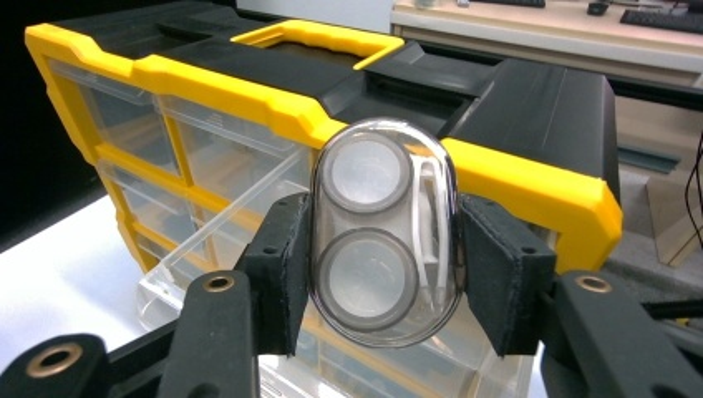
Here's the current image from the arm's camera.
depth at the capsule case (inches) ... 3.7
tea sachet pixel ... not in frame
